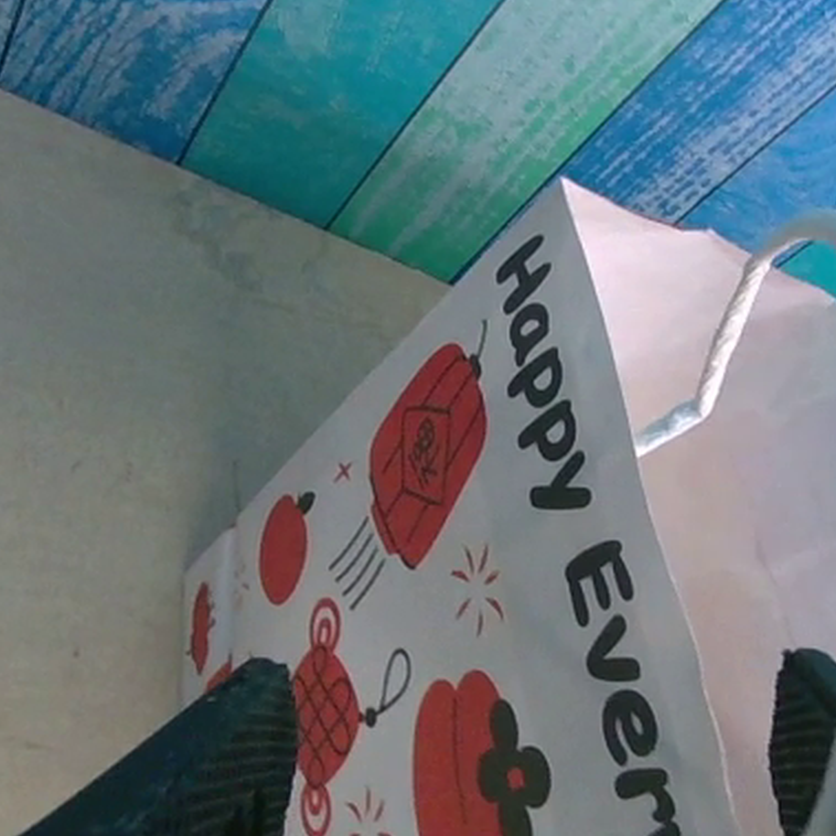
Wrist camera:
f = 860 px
Gripper aimed at the bag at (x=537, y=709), within 50 millimetres?
Nope.
How far is the bag from where the picture was taken? In mm, please. Digits only.
178
